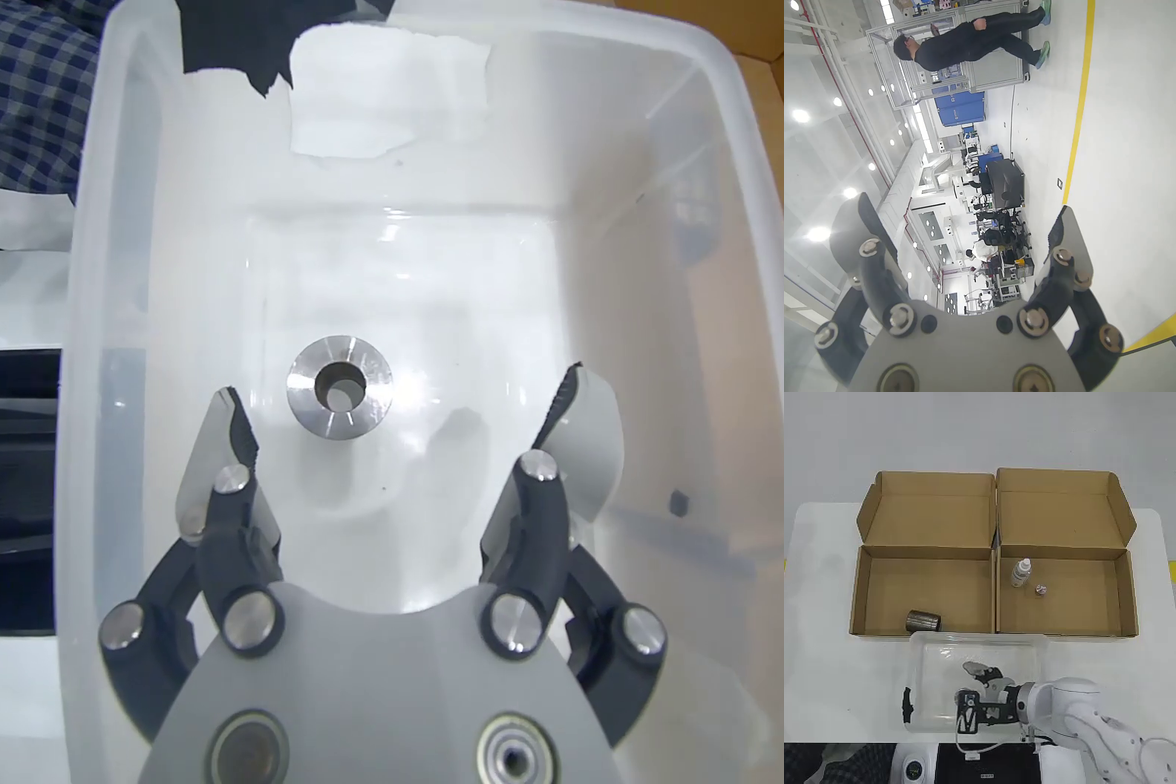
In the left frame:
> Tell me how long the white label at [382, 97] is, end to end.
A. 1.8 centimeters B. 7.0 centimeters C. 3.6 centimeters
B
